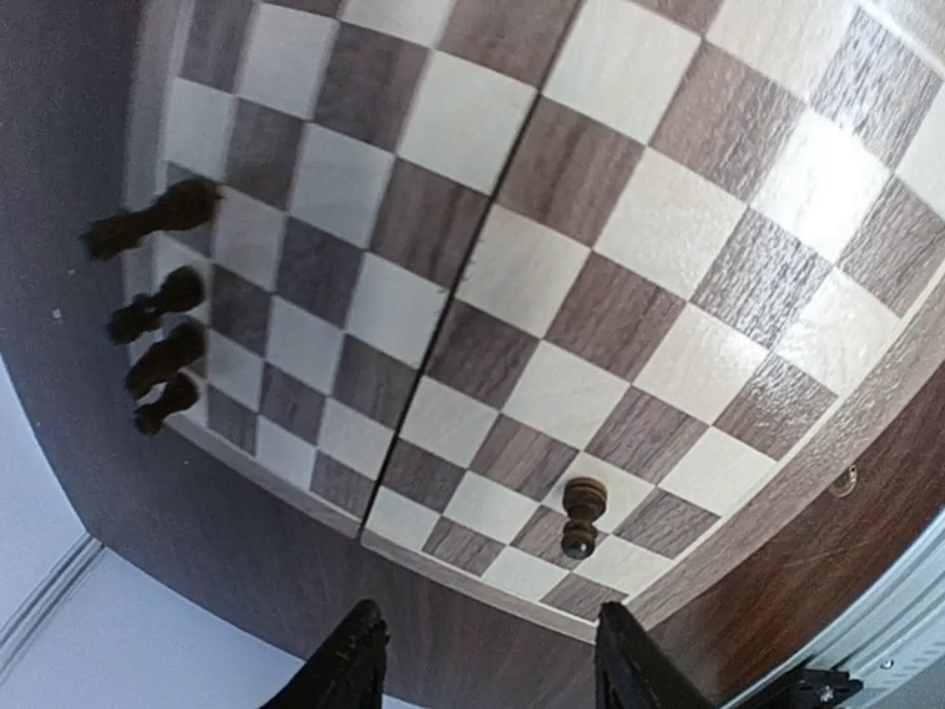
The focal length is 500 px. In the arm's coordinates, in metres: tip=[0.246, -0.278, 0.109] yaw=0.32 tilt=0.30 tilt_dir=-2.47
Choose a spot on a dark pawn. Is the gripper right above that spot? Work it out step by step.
Dark pawn: pixel (182, 291)
Where the gripper would land: (560, 421)
Error right in the picture ≈ -0.138 m
Error up in the picture ≈ 0.037 m
Picture right, in the arm's axes = (cos(yaw), sin(yaw)) = (cos(0.32), sin(0.32)) = (0.949, 0.315)
Picture up, in the arm's axes = (-sin(yaw), cos(yaw)) = (-0.315, 0.949)
Move = error right · picture right + error up · picture up = -0.138 · (0.949, 0.315) + 0.037 · (-0.315, 0.949) = (-0.143, -0.008) m
Target = tip + move = (0.246, -0.278) + (-0.143, -0.008) = (0.103, -0.286) m
Length of the move = √((-0.143)² + (-0.008)²) = 0.143 m
Lined up (within 0.02 m)? 0.143 ≥ 0.02, so no
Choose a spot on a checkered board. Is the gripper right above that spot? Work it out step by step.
Checkered board: pixel (690, 191)
Where the gripper would land: (560, 421)
Error right in the picture ≈ 0.028 m
Error up in the picture ≈ 0.075 m
Picture right, in the arm's axes = (cos(yaw), sin(yaw)) = (cos(0.32), sin(0.32)) = (0.949, 0.315)
Picture up, in the arm's axes = (-sin(yaw), cos(yaw)) = (-0.315, 0.949)
Move = error right · picture right + error up · picture up = 0.028 · (0.949, 0.315) + 0.075 · (-0.315, 0.949) = (0.003, 0.080) m
Target = tip + move = (0.246, -0.278) + (0.003, 0.080) = (0.249, -0.198) m
Length of the move = √(0.003² + 0.080²) = 0.080 m
Lined up (within 0.02 m)? 0.080 ≥ 0.02, so no
